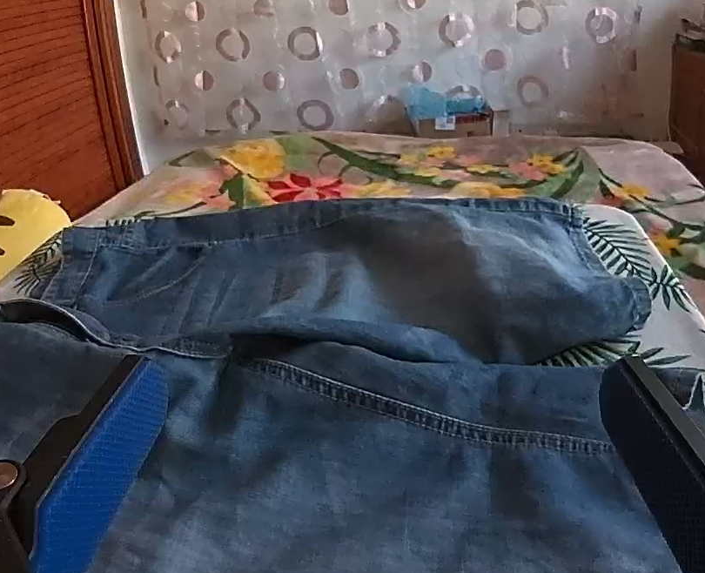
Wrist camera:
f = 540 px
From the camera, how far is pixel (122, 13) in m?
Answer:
~2.13 meters
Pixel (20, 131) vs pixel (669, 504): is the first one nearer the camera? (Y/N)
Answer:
N
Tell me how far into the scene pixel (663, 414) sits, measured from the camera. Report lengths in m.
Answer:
~0.09 meters
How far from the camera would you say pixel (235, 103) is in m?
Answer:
~2.23 meters
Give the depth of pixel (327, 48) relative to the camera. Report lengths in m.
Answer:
~2.07 meters
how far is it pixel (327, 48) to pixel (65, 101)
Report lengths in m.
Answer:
~1.14 meters
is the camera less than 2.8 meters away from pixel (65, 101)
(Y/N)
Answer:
Y
